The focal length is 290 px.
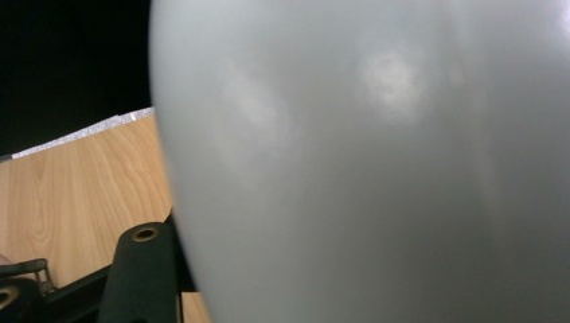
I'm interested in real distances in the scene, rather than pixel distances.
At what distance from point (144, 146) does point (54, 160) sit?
13.3 centimetres

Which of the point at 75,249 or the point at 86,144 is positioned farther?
the point at 86,144

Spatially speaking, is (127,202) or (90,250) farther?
(127,202)

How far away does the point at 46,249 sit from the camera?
34.6cm

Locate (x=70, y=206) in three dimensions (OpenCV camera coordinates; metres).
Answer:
(-0.288, 0.061, 0.390)

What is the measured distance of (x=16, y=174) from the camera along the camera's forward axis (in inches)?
16.89

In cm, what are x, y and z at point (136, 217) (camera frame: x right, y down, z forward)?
(-19.2, 7.3, 37.8)

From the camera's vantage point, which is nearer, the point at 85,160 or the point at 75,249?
the point at 75,249

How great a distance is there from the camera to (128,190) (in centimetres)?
40.9

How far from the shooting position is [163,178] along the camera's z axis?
1.395 feet

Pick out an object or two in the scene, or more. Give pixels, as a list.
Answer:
- bottle (375, 175)

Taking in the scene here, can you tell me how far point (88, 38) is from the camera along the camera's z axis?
39.19 inches

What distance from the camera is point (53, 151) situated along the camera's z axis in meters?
0.462

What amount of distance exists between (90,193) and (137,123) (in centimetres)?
15.6

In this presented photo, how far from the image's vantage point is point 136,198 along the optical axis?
0.400 metres

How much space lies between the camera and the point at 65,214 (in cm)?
38.1

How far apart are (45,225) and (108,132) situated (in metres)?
0.182

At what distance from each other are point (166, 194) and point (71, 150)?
197mm
